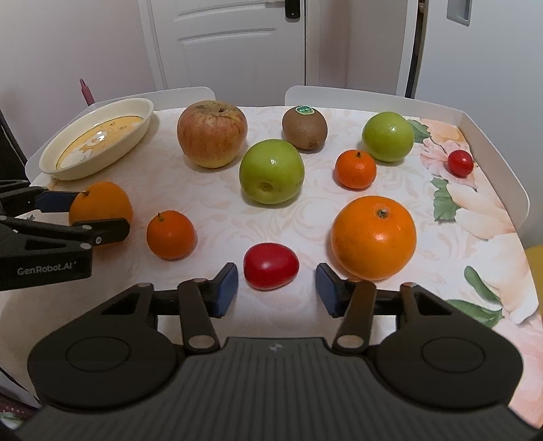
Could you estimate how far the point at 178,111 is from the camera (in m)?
0.360

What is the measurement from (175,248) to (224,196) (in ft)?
0.243

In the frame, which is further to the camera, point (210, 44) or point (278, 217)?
point (210, 44)

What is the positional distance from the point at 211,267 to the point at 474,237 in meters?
0.230

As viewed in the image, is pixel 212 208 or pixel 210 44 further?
pixel 210 44

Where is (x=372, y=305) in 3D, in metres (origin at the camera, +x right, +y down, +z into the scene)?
(0.033, 0.032, 0.077)

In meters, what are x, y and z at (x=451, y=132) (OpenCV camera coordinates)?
(0.259, -0.116, 0.291)

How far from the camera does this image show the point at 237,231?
199 millimetres

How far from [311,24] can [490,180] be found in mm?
1029

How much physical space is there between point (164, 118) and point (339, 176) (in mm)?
287

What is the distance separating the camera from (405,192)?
0.727 feet

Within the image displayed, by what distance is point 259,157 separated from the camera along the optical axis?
19.1 centimetres

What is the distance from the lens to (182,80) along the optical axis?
3.858 ft

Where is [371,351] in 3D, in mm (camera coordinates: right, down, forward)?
(25, 36, 55)

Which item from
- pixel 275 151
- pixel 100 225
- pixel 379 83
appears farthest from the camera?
pixel 379 83

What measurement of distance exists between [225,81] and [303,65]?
0.405 metres

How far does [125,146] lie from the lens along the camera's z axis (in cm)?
26.9

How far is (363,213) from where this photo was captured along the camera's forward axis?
15.2 centimetres

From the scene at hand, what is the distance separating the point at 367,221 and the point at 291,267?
56 millimetres

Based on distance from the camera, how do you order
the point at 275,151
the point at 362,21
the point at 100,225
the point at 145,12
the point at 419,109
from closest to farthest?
the point at 100,225
the point at 275,151
the point at 419,109
the point at 362,21
the point at 145,12

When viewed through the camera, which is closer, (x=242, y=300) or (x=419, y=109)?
(x=242, y=300)

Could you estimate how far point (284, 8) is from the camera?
0.845 m

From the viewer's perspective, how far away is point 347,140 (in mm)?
283
